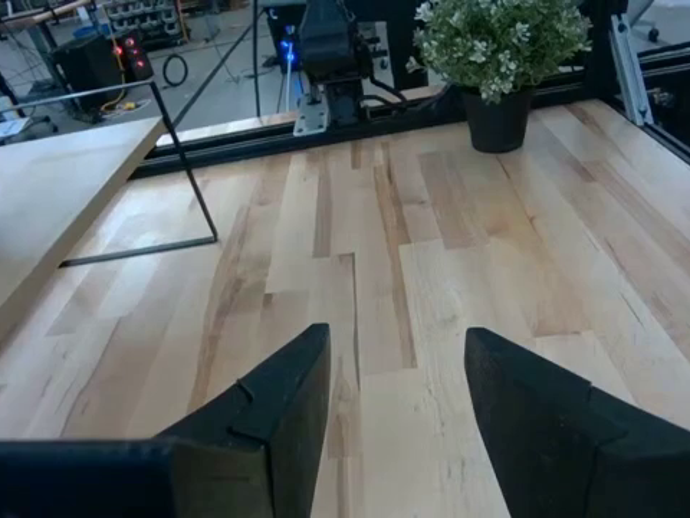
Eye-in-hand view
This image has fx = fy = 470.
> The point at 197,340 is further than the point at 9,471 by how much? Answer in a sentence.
Relative to the camera, the point at 197,340 is deeper than the point at 9,471 by 0.373 m.
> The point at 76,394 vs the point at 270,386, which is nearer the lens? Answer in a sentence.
Looking at the point at 76,394 and the point at 270,386, the camera sits closer to the point at 270,386.
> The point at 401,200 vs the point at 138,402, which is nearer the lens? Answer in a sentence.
Checking the point at 401,200 against the point at 138,402, the one with less depth is the point at 138,402.
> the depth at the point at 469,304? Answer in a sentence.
The estimated depth of the point at 469,304 from the camera is 0.380 m.
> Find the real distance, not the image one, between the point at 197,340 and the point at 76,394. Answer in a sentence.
The distance of the point at 197,340 from the point at 76,394 is about 0.103 m.
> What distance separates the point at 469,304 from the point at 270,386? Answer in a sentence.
In the real scene, the point at 469,304 and the point at 270,386 are separated by 0.328 m, point to point.
